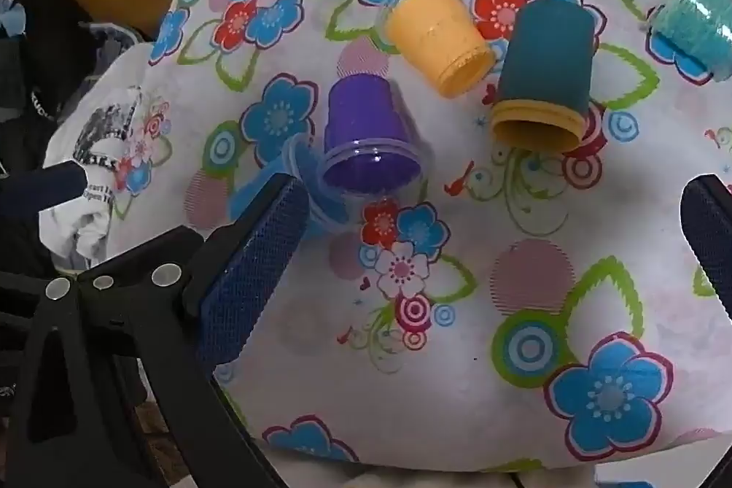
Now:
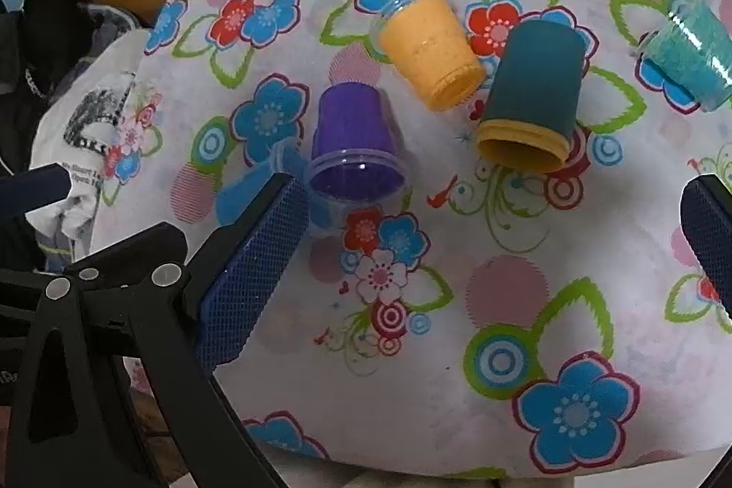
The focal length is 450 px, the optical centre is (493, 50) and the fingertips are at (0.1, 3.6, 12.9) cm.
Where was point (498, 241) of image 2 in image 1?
[519, 225]
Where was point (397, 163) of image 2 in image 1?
[411, 150]
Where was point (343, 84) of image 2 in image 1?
[351, 77]
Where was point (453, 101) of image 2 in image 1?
[464, 87]
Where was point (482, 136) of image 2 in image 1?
[496, 118]
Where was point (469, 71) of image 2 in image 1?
[478, 54]
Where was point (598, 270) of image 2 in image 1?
[623, 248]
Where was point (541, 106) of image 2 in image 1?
[554, 84]
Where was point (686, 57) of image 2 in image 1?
[696, 28]
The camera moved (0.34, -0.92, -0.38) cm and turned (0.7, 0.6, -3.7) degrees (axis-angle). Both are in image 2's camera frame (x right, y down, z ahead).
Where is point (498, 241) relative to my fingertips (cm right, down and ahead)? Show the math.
In image 1: (519, 225)
Lens distortion: small
With the camera's turn undone = (519, 225) rotated by (-0.7, -0.6, 3.7) degrees = (503, 232)
Shift in y = 232 - 241 = -9 px, too small to triangulate
Estimated depth ≈ 30.6 cm
Right of the camera ≈ 0.3 cm
Down from the camera ≈ 13.8 cm
From the fingertips = (right, down, depth) - fingertips = (0.3, 13.8, 30.6) - (0.1, 3.6, 12.9) = (0.2, 10.2, 17.7) cm
Between the fingers? no
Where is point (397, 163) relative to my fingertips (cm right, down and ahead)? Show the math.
In image 1: (411, 150)
Lens distortion: small
With the camera's turn undone = (411, 150) rotated by (-0.7, -0.6, 3.7) degrees = (399, 150)
Shift in y = 150 - 163 = -13 px
Pixels from centre = 150 - 50 = 100 px
Depth = (focal length × move down - pixels from centre × move ahead) / shift = (450 × (-0.92) - 100 × (-0.38)) / (-13) = (-414 - (-38)) / (-13) = -376 / (-13) = 28.9 cm
Right of the camera ≈ -6.4 cm
Down from the camera ≈ 7.5 cm
From the fingertips = (right, down, depth) - fingertips = (-6.4, 7.5, 28.9) - (0.1, 3.6, 12.9) = (-6.5, 3.9, 16.0) cm
Between the fingers? no
